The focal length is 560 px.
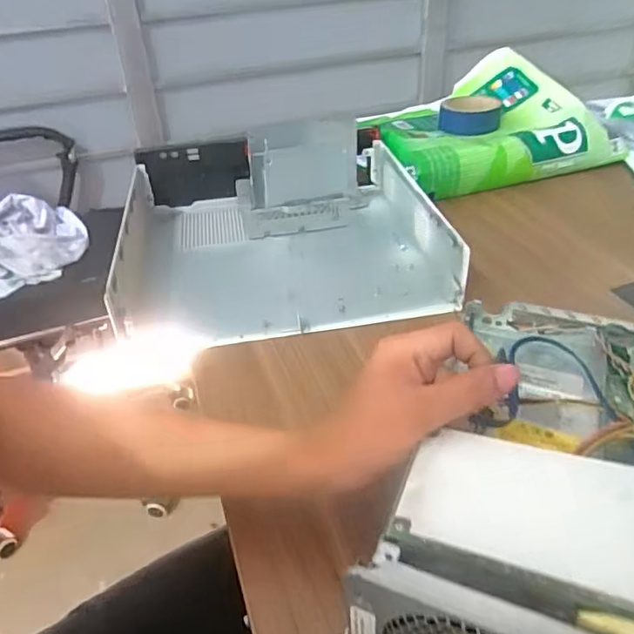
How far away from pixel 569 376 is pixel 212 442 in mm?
303

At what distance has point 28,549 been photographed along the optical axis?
112.3 cm

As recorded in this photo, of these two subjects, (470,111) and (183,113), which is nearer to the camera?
(470,111)

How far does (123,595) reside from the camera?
47.7 cm

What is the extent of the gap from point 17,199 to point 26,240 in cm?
13.6

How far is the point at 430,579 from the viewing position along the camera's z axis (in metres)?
0.251

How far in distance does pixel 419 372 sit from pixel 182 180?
0.514 m

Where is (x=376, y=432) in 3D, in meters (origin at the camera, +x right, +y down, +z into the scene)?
(0.034, 0.065, 0.318)

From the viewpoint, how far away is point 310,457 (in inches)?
12.85

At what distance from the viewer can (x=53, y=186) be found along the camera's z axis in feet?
4.069

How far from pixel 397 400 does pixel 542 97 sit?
708mm

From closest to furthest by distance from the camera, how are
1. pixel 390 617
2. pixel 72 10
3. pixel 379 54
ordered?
1. pixel 390 617
2. pixel 72 10
3. pixel 379 54

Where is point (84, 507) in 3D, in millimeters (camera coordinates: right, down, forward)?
(-484, 397, 1175)

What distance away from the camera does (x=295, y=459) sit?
1.079ft

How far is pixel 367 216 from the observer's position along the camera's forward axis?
752mm

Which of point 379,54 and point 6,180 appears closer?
point 6,180

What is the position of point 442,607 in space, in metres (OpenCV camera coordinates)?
(0.054, 0.125, 0.243)

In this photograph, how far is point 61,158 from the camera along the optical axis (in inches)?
47.39

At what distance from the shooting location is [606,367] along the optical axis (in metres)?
0.465

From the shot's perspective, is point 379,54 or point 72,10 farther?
point 379,54

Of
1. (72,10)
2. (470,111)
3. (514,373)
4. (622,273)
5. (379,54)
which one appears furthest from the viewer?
(379,54)

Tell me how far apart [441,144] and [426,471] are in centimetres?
55.0

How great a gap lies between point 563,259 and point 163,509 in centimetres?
92.4
